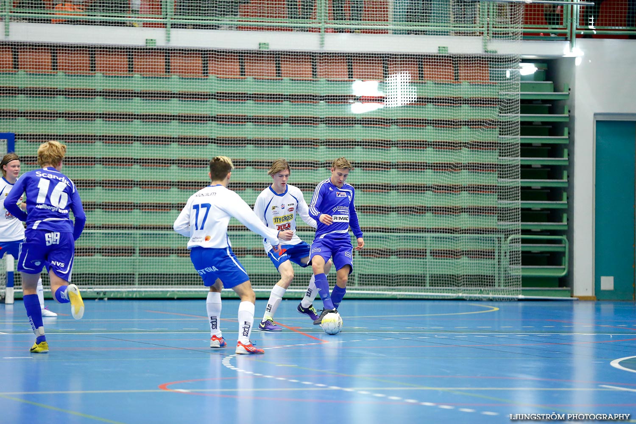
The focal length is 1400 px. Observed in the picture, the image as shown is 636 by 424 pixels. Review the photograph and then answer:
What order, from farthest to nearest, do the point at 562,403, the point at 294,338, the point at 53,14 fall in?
the point at 53,14, the point at 294,338, the point at 562,403

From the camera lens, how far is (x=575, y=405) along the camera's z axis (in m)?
8.11

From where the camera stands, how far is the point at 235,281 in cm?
1263

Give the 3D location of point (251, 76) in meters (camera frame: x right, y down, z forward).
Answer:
(-1.46, -2.95, 30.56)

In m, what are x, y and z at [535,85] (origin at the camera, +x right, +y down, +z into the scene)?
(4.93, -2.88, 31.67)

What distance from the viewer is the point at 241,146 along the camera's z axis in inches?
1196

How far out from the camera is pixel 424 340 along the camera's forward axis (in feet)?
49.8

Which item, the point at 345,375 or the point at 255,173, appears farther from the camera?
the point at 255,173

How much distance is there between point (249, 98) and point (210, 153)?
1.56 meters

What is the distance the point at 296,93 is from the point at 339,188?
1318cm

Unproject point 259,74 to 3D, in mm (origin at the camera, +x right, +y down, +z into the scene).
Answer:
(-1283, -3006, 30547)

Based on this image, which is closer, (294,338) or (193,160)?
(294,338)

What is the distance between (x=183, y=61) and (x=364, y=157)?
4.48 meters

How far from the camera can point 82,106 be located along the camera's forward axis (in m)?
29.4

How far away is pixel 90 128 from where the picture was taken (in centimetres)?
2933

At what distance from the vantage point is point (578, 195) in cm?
3056

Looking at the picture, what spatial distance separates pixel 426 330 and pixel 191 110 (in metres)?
13.7

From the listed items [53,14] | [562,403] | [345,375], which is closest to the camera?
[562,403]

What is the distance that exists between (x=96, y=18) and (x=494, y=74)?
28.9 feet

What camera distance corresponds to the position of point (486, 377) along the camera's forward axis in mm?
10203

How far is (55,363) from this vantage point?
11352mm

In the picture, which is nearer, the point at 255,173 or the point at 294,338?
the point at 294,338

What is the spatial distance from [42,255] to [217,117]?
1784 centimetres
